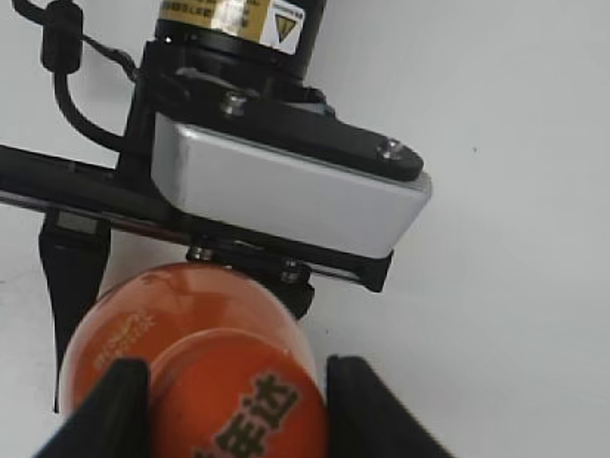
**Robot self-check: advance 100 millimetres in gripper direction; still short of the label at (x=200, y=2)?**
Yes

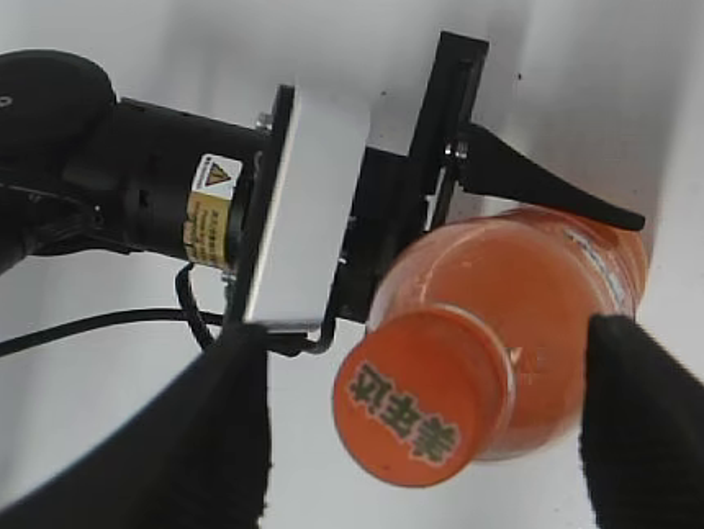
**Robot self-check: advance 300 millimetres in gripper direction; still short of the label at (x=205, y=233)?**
No

